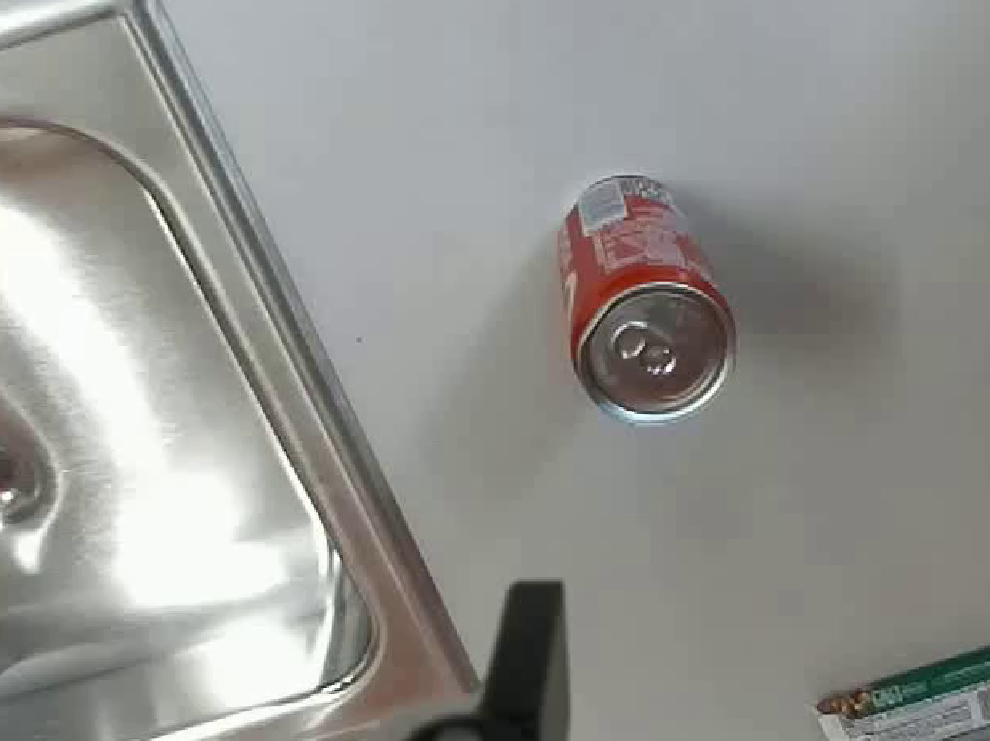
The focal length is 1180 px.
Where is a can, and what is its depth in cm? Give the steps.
Position in the image: (645, 305)
Edge pixels: (569, 326), (711, 272)
Apparent size = √((711 − 569)² + (326 − 272)²) = 152 px
Physical size ≈ 5.0 cm
Depth = focal length × physical size ÷ apparent size = 1180 × 5.0 ÷ 152 = 38.8 cm
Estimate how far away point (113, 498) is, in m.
0.633
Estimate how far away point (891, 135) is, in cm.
46.9
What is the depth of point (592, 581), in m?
0.582
